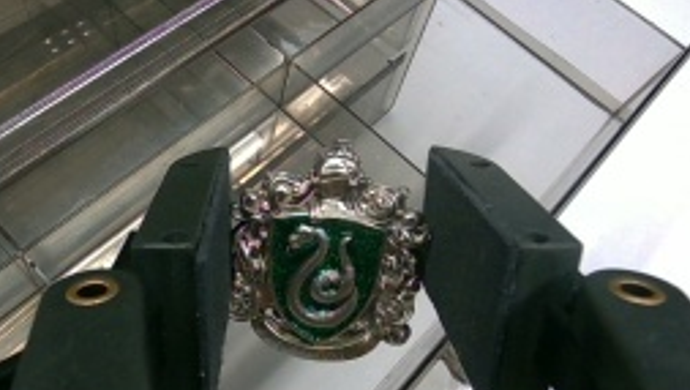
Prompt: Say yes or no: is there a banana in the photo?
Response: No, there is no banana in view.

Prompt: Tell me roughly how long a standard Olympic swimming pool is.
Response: A standard Olympic swimming pool is 50 metres long.

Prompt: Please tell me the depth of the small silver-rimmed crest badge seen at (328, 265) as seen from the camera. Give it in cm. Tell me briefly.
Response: 10.6 cm from the camera.

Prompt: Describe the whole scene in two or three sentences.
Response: Two black gripper fingers are on either side of an ornate silver-toned crest with a green shield and a raised silver snake. Behind it are clear, see-through panels or compartments, with a pale surface to the right.

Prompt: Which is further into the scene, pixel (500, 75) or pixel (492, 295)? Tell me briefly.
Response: It's pixel (500, 75).

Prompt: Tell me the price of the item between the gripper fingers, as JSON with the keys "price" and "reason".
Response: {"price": null, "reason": "The photo shows no price, so I can't tell what the item costs."}

